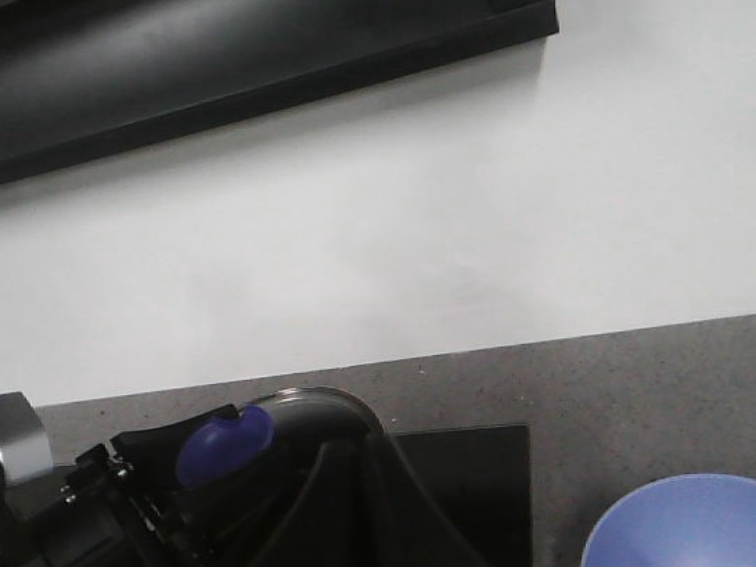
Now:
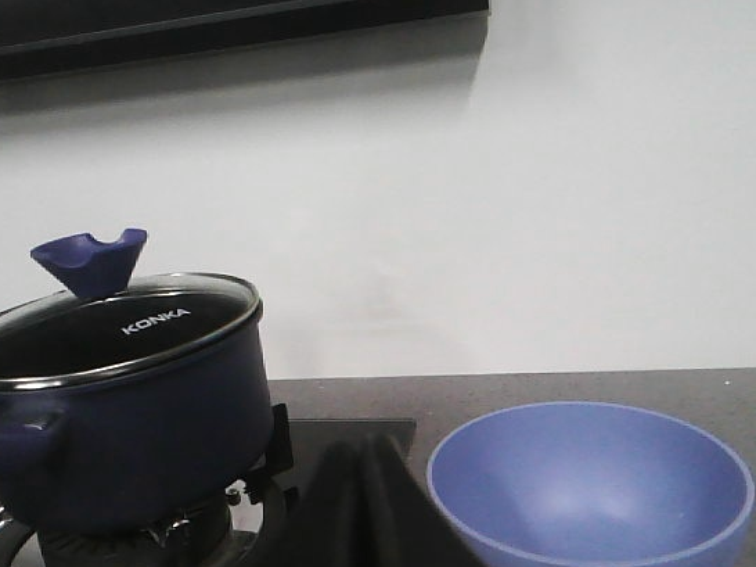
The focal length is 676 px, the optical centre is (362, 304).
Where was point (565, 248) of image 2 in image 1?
[656, 221]
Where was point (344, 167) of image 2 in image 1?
[405, 182]
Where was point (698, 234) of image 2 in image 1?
out of view
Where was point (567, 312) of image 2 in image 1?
[662, 275]
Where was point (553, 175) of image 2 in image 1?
[638, 155]
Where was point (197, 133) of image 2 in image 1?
[243, 174]
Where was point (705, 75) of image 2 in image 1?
out of view
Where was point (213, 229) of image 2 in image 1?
[283, 255]
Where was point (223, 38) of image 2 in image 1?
[256, 114]
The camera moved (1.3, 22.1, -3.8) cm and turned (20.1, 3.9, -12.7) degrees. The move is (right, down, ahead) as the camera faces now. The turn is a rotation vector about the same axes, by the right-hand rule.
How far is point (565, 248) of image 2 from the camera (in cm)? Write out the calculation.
Match in image 1: (656, 221)
Lens distortion: small
Without the rotation = (656, 221) rotated by (-20.1, -3.9, 12.7) degrees = (596, 522)
Disparity in y = 522 - 248 = 274 px
Pixels from centre = 522 - 304 = 218 px
Depth = (focal length * move down - pixels from centre * move ahead) / disparity = (676 * 22.1 - 218 * (-3.8)) / 274 = (14939.6 - (-828.4)) / 274 = 15768 / 274 = 57.5 cm
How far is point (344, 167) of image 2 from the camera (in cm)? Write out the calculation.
Match in image 1: (405, 182)
Lens distortion: small
Without the rotation = (405, 182) rotated by (-20.1, -3.9, 12.7) degrees = (358, 427)
Disparity in y = 427 - 167 = 260 px
Pixels from centre = 427 - 304 = 123 px
Depth = (focal length * move down - pixels from centre * move ahead) / disparity = (676 * 22.1 - 123 * (-3.8)) / 260 = (14939.6 - (-467.4)) / 260 = 15407 / 260 = 59.3 cm
